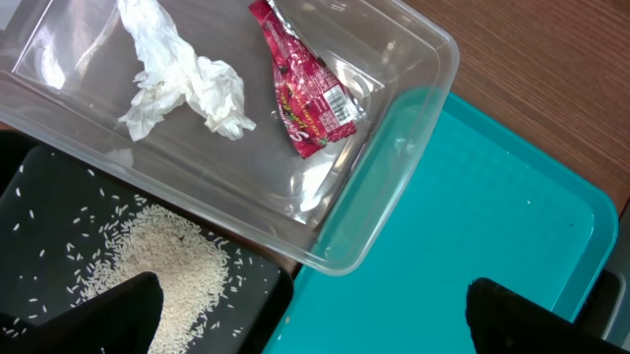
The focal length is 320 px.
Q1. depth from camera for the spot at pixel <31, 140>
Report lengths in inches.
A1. Approximately 11 inches

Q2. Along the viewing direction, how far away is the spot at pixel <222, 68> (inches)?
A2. Approximately 10 inches

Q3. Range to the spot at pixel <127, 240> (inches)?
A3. Approximately 11 inches

